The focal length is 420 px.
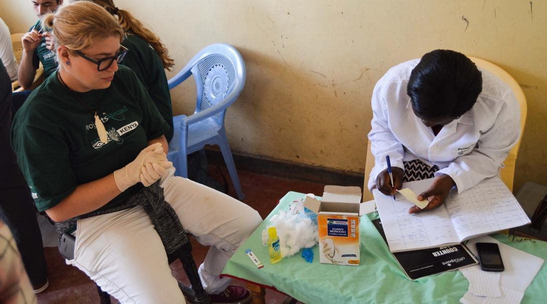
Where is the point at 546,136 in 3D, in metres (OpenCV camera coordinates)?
(1.36, -0.08, 2.10)

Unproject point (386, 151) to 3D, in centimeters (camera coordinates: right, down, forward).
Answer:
(47, 0, 176)

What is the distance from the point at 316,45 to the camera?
242cm

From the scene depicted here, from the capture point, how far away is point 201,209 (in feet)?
5.68

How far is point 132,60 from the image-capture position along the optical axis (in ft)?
6.49

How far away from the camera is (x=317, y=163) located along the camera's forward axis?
2.86 m

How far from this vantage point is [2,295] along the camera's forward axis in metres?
0.54

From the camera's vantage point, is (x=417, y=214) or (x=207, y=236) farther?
(x=207, y=236)

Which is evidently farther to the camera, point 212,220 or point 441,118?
point 212,220

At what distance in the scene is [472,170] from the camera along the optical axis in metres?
1.54

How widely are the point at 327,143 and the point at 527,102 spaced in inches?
44.7

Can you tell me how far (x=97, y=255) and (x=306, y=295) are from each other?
0.74 m

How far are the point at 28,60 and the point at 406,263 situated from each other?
2.20m

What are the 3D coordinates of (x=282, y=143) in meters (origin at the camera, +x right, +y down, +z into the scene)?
(0.06, -0.06, 2.93)

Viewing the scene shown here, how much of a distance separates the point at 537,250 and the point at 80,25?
63.8 inches

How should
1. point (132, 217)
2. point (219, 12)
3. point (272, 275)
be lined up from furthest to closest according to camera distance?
point (219, 12) → point (132, 217) → point (272, 275)

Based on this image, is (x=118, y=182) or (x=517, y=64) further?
(x=517, y=64)

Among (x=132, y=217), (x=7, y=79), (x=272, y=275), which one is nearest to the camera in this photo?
(x=272, y=275)

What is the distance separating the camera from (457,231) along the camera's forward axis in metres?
1.38

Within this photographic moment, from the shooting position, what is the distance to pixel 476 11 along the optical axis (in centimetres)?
195

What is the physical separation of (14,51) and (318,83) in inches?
84.5

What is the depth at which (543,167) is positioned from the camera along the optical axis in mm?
2195

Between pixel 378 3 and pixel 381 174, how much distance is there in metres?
0.98
